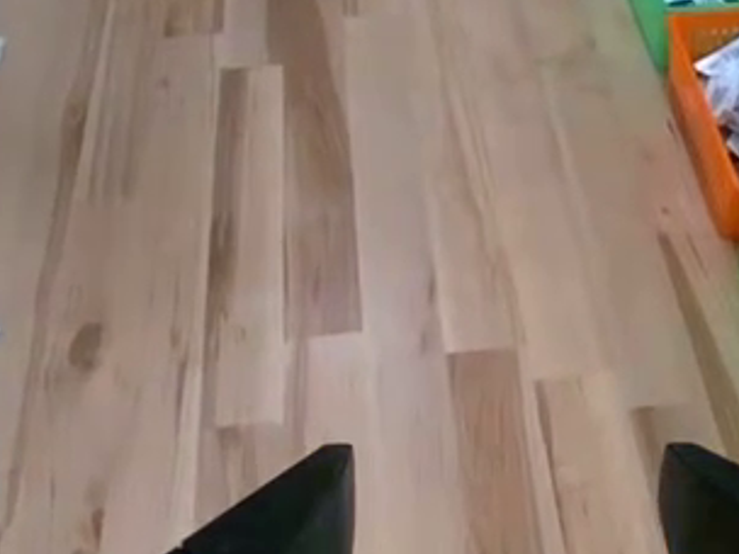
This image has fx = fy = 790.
Give the depth of the spot at pixel (49, 470) relative to the camera. Give it in centimeters. Just the number.

40.4

Distance of the spot at pixel (47, 69) from the lens? Give it in centimeters. Just the number.

58.9

Where along the depth axis is the spot at pixel (120, 115), counting from the camera? Give it in centimeters. Just the number.

55.5

